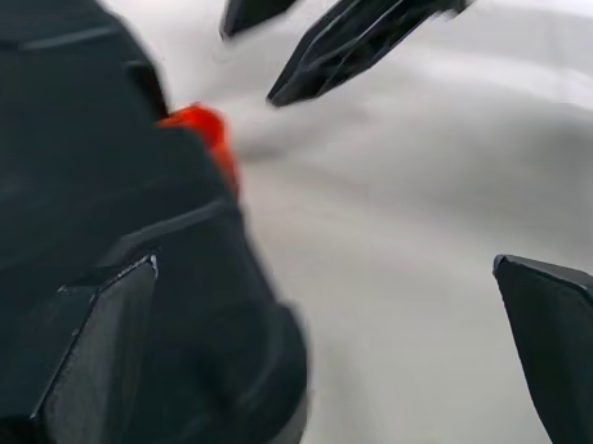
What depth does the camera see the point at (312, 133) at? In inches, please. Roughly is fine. 9
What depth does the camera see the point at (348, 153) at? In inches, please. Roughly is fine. 9
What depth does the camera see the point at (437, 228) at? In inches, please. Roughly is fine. 8
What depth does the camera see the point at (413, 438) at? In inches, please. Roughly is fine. 6
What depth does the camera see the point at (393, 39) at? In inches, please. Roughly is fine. 8
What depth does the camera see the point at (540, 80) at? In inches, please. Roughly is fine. 12
